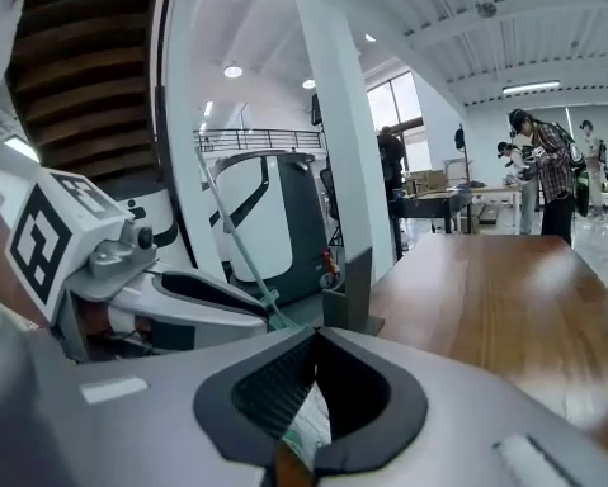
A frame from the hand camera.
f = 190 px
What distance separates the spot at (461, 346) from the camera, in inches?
8.8
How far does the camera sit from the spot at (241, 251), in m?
0.853
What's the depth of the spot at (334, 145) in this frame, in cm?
103.2
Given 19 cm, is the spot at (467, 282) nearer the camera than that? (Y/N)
N
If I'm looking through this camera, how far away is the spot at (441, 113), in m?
3.852
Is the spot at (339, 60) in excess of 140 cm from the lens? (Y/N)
N
